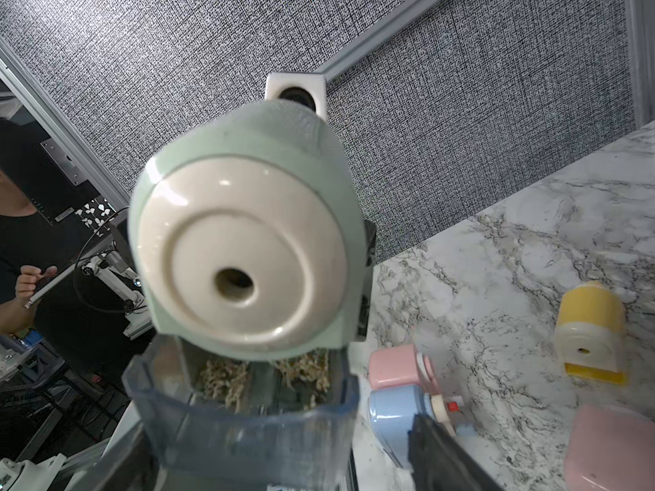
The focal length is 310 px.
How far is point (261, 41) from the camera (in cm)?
59.5
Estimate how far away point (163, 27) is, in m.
0.587
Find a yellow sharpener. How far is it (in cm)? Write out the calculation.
Pixel: (592, 332)
Edge pixels: (587, 282), (591, 379)
Size in pixels = √((591 - 587)² + (379 - 282)²) = 97 px
True size ≈ 10.0 cm
Depth = focal length · true size / size in pixels = 310 · 10.0 / 97 = 32.0 cm
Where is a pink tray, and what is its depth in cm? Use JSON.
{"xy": [617, 468], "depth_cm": 22.5}
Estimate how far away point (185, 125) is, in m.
0.659
